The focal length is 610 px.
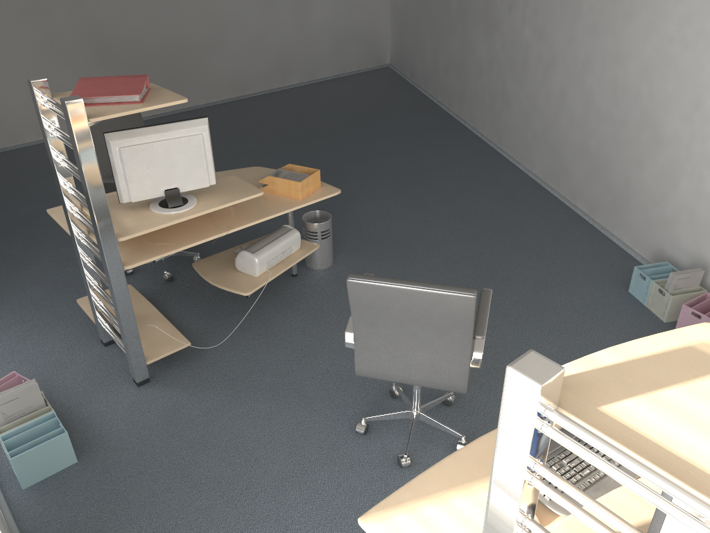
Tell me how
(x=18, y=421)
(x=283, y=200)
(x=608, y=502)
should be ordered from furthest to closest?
(x=283, y=200), (x=18, y=421), (x=608, y=502)

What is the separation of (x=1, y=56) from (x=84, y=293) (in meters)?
3.61

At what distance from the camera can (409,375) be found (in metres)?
2.59

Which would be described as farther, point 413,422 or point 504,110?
point 504,110

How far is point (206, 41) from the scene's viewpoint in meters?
7.66

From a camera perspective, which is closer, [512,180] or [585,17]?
[585,17]

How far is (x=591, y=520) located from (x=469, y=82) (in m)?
6.42

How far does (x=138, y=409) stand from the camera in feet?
10.5

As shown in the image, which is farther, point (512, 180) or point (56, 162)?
point (512, 180)

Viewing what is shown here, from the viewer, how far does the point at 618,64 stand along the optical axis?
4.42 metres

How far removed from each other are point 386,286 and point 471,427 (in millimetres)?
1164

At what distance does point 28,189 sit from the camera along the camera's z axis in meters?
5.71

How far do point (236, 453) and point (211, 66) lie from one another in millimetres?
6101

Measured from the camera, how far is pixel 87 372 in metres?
3.47

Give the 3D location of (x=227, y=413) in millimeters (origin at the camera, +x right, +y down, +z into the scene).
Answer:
(-657, 757, 3175)

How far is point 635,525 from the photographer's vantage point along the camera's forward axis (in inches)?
61.7

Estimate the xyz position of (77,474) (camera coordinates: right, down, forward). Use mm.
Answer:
(-1287, 962, 2849)

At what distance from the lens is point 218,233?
332cm

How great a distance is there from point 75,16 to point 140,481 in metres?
5.63

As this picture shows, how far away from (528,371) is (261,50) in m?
7.92

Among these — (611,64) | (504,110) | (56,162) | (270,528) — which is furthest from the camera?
(504,110)

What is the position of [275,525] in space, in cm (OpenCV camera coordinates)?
(-34, 110, 260)

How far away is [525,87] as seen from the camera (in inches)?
226
